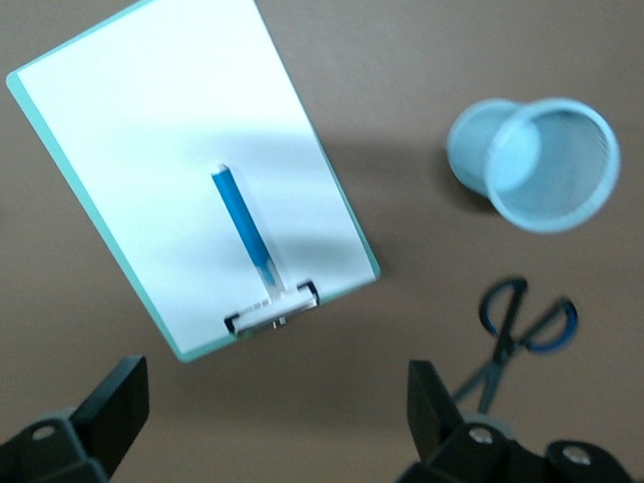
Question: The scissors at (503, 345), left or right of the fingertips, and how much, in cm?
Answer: 20.6 cm to the right

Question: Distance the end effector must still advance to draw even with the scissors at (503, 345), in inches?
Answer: 10.4 in

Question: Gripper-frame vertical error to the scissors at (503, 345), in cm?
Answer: 10.8 cm down

